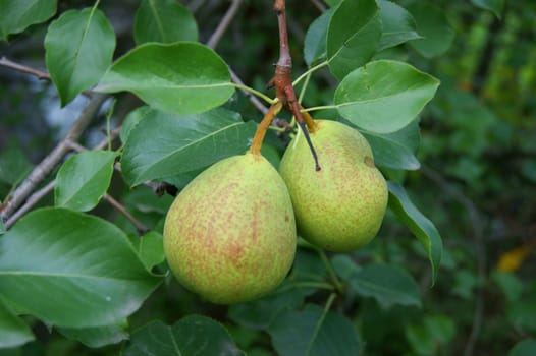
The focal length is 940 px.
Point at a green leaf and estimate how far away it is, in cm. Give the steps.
Position in the image: (171, 76)
Endpoints: (106, 72), (231, 83)
Span in pixels = √((231 - 106)² + (83 - 72)²) = 125 px
Physical span ≈ 6.0 cm
Distance = focal length · physical span / span in pixels = 940 · 6.0 / 125 = 45.1 cm
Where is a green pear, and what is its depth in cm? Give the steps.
Position in the image: (231, 231)
Endpoints: (209, 300), (257, 154)
Span in pixels = √((257 - 209)² + (300 - 154)²) = 154 px
Physical span ≈ 7.1 cm
Distance = focal length · physical span / span in pixels = 940 · 7.1 / 154 = 43.3 cm
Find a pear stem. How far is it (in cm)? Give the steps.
Position in the image: (264, 127)
Endpoints: (251, 153), (277, 102)
Span in pixels = √((277 - 251)² + (153 - 102)²) = 57 px
Physical span ≈ 2.8 cm
Distance = focal length · physical span / span in pixels = 940 · 2.8 / 57 = 46.2 cm
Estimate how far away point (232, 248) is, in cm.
42.1
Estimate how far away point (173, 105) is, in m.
0.444
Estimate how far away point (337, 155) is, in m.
0.465
